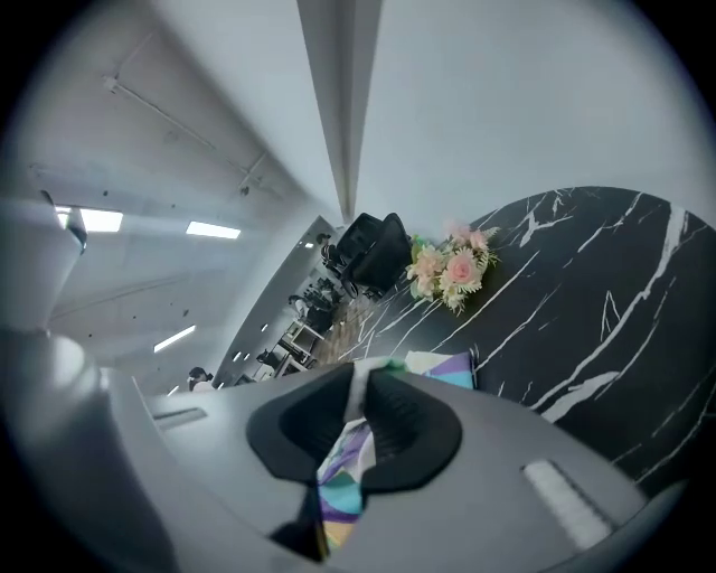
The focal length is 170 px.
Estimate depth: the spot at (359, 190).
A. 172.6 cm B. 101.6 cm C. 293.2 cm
A
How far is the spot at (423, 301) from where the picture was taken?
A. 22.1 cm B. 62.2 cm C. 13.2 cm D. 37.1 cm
D
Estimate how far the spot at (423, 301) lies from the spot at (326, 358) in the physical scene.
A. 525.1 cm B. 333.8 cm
B
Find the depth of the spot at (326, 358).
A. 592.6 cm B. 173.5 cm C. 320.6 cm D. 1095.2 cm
C
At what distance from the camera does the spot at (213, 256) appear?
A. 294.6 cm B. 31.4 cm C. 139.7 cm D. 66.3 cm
A
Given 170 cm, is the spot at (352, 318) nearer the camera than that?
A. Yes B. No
B
